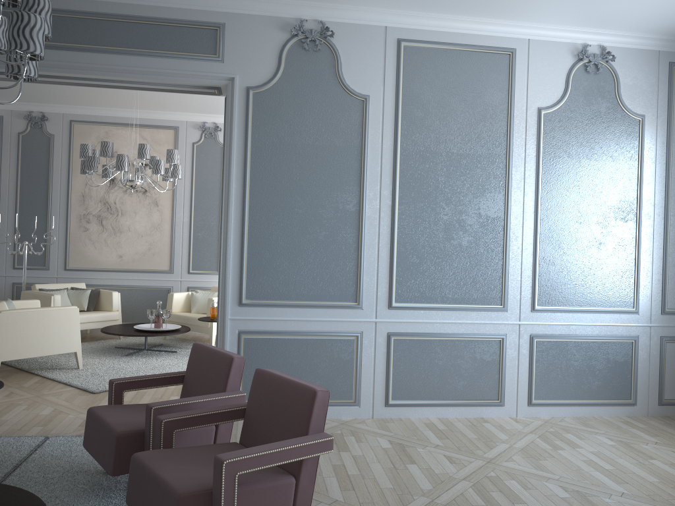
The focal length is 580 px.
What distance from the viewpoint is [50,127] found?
710 cm

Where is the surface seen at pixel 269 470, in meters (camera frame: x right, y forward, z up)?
(-0.25, 2.13, -0.83)

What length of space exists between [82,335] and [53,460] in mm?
4186

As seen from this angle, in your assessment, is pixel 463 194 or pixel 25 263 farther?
pixel 25 263

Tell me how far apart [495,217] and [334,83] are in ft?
4.73

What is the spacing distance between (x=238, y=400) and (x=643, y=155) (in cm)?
337

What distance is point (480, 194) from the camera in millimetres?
4061

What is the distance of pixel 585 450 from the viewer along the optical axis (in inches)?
136

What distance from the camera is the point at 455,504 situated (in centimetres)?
266

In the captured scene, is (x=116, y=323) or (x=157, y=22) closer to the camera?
(x=157, y=22)

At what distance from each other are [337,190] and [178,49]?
137 centimetres

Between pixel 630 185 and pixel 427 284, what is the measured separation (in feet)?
5.47

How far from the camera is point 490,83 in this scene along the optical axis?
4.07 metres

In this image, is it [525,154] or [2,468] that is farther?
[525,154]

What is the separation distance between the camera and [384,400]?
3963mm

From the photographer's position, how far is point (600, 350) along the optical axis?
419 cm

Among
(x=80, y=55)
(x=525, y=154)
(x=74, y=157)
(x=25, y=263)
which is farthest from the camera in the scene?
(x=74, y=157)

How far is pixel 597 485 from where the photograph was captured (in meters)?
2.93

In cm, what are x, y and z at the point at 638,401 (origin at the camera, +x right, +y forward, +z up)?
(218, 423, -115)

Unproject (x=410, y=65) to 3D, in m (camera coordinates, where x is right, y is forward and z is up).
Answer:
(0.50, 3.99, 1.21)

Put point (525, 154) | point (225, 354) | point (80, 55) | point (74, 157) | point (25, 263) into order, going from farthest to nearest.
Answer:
point (74, 157) → point (25, 263) → point (525, 154) → point (80, 55) → point (225, 354)

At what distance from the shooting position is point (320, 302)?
12.8ft

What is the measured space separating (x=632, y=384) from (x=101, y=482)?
3552mm
